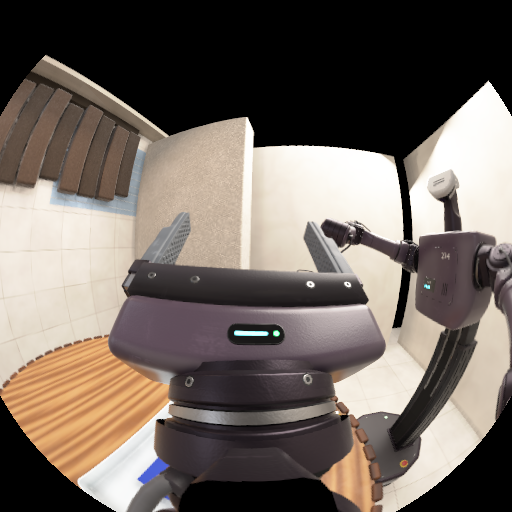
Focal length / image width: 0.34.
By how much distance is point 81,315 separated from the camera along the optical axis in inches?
36.44

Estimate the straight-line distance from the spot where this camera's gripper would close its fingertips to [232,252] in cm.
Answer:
123.0

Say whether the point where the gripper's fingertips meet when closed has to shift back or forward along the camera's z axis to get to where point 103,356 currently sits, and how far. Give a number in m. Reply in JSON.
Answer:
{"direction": "forward", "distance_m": 0.316}

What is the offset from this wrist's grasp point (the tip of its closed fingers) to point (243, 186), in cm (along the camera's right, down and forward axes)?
(-9.4, -53.2, 118.1)

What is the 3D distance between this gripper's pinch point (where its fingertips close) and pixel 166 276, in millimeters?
104

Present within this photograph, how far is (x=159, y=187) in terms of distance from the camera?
59.83 inches

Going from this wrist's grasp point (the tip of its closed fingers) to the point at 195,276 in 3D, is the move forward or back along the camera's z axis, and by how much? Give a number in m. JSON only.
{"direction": "back", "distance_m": 0.090}

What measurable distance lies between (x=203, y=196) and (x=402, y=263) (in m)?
1.47

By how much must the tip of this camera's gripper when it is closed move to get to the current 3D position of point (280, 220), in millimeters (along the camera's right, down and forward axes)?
(260, -338, 1619)

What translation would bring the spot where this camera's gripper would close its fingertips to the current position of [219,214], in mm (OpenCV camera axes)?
(-291, -310, 1227)

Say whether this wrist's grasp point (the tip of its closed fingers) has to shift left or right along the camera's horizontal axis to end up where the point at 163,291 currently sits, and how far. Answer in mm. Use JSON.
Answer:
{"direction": "left", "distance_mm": 30}

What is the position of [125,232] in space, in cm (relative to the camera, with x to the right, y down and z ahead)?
(-137.7, -24.8, 148.9)

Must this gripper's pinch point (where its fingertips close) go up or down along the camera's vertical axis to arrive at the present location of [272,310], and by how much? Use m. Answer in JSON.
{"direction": "down", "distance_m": 0.049}

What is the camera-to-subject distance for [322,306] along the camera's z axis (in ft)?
0.23

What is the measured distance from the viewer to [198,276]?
7.2 centimetres

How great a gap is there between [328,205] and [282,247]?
25.98 inches

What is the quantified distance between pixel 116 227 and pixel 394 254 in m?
2.14

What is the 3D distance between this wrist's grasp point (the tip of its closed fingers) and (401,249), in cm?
68.1

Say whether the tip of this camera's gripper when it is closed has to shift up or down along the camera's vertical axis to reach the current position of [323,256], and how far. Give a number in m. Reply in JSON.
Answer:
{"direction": "down", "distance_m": 0.030}

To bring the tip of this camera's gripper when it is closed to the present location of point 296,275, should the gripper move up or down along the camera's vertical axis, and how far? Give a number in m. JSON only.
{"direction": "down", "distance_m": 0.038}
